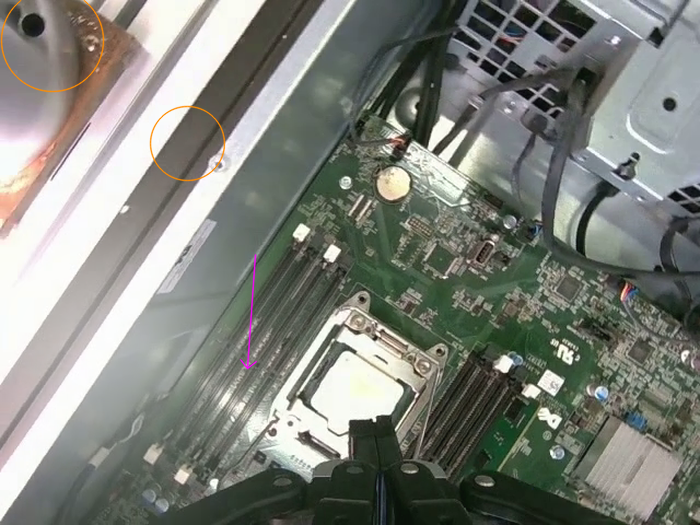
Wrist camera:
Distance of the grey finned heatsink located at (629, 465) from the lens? 24.8 cm
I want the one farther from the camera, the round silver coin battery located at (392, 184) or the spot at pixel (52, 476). The round silver coin battery located at (392, 184)
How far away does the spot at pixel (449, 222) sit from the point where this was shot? 25.9 cm
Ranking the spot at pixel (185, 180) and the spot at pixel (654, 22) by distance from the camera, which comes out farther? The spot at pixel (654, 22)
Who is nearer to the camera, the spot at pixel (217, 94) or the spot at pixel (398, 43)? The spot at pixel (217, 94)
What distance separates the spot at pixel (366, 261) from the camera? 25.8 cm
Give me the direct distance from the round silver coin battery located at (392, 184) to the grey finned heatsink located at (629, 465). 21.2 cm
